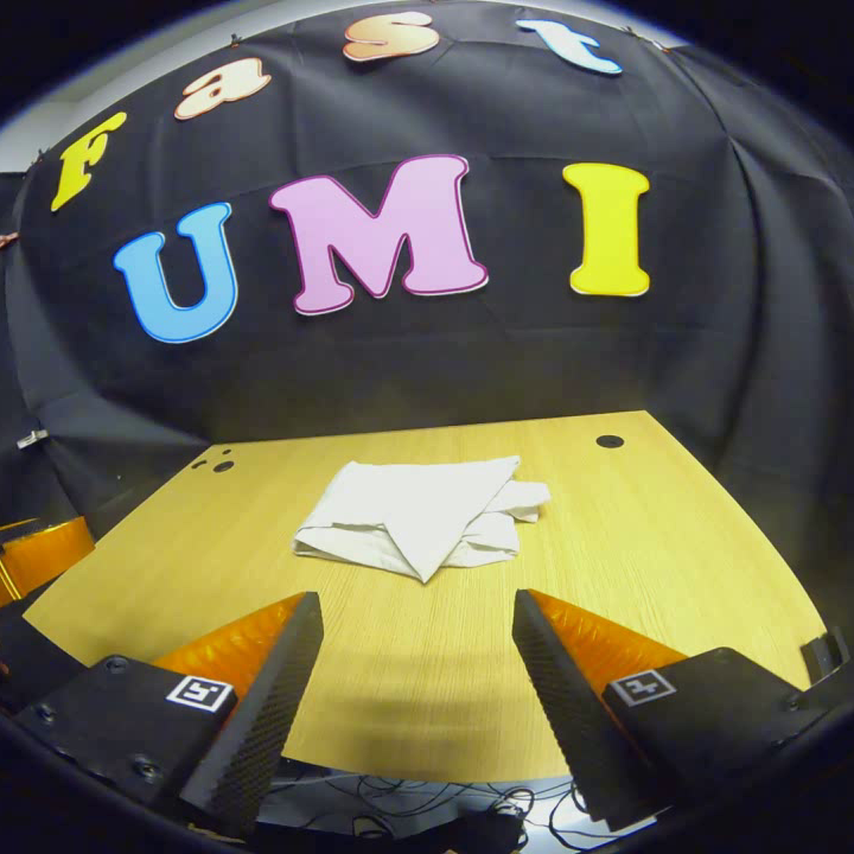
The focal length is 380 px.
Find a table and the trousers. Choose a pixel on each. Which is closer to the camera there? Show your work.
Table: pixel (660, 571), depth ≈ 35.4 cm
Trousers: pixel (415, 514), depth ≈ 50.0 cm
Compare the depths: 35.4 < 50.0
Closer: table
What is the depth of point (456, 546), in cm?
46.2
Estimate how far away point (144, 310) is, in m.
0.67
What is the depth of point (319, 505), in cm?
56.1
